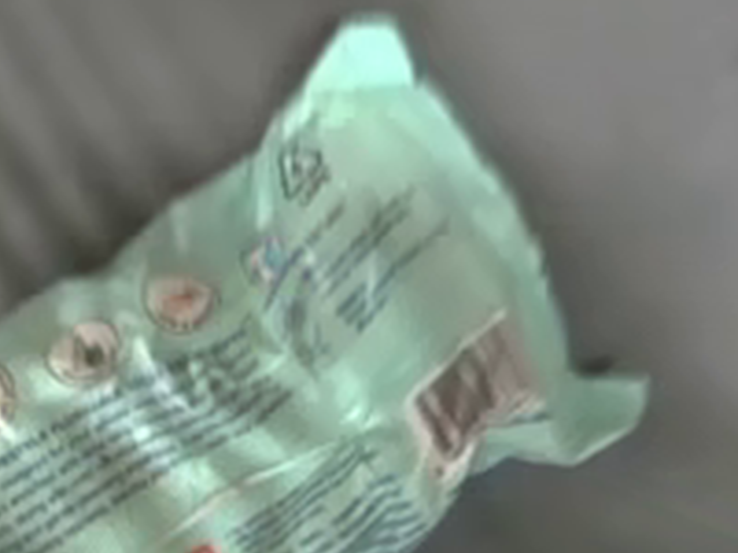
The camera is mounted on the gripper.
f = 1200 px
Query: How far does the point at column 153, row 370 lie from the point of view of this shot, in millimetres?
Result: The camera is 199 mm from the point at column 153, row 370.
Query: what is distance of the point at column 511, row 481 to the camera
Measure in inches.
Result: Depth: 9 in.
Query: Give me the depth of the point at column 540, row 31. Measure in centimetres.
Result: Its depth is about 22 cm.
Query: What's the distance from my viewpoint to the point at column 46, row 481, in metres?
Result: Looks like 0.20 m.
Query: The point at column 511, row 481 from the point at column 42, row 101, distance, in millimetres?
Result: About 115 mm.
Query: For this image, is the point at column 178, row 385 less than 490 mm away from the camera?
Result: yes
